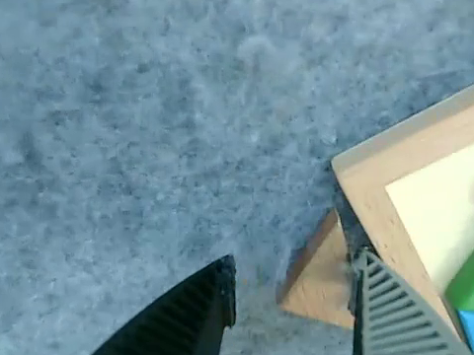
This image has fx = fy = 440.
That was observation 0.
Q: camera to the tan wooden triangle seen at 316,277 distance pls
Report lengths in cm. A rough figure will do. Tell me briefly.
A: Depth: 12 centimetres.
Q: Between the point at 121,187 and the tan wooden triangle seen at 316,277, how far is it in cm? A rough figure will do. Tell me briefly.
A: approx 6 centimetres
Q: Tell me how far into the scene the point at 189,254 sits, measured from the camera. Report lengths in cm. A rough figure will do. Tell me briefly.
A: Somewhere near 13 centimetres.
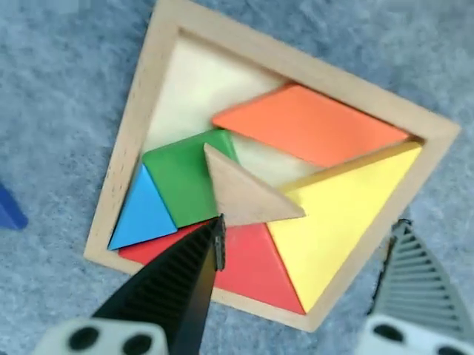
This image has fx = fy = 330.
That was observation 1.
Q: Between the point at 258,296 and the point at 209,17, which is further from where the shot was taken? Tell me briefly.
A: Farther: the point at 258,296
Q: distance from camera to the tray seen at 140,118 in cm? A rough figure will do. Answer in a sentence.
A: It's roughly 13 centimetres from the lens.
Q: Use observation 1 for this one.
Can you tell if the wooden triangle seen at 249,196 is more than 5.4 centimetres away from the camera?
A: yes
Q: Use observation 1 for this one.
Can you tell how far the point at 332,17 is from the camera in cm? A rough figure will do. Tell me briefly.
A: Looks like 12 centimetres.
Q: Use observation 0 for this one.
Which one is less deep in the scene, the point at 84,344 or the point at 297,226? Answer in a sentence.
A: The point at 297,226 is closer.
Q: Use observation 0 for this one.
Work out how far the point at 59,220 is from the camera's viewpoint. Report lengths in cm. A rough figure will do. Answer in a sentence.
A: It's about 12 centimetres away.
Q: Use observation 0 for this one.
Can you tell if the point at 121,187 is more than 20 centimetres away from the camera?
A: no
